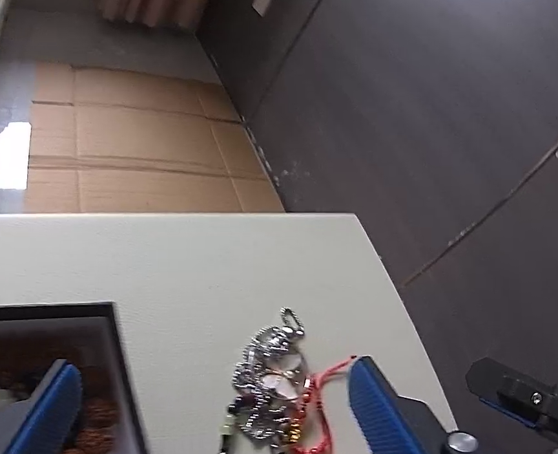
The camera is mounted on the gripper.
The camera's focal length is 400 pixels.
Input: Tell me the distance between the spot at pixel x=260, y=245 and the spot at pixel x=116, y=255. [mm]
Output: ~131 millimeters
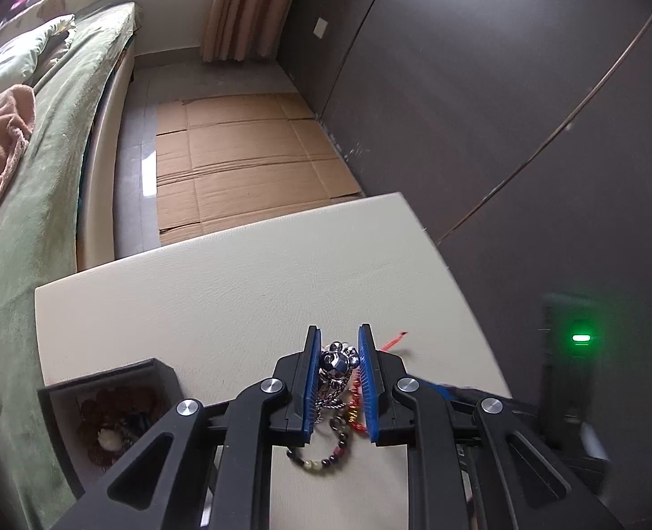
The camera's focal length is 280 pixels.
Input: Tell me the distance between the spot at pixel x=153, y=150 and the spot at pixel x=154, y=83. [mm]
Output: ~569 millimeters
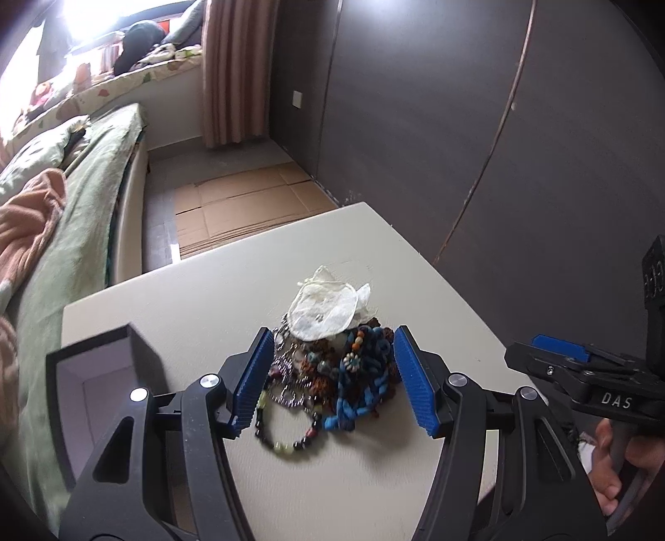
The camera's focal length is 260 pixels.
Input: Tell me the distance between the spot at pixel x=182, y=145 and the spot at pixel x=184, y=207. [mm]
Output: ~676 millimeters
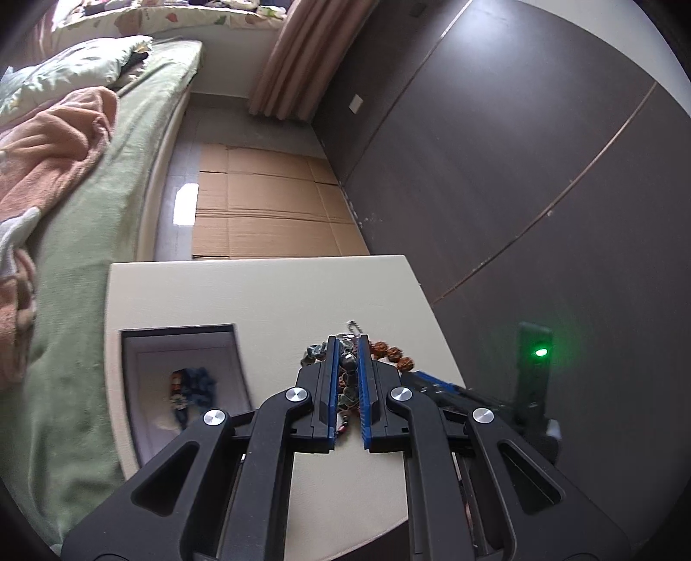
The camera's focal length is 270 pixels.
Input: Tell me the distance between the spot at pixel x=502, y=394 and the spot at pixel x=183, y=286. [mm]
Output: ~797 millimeters
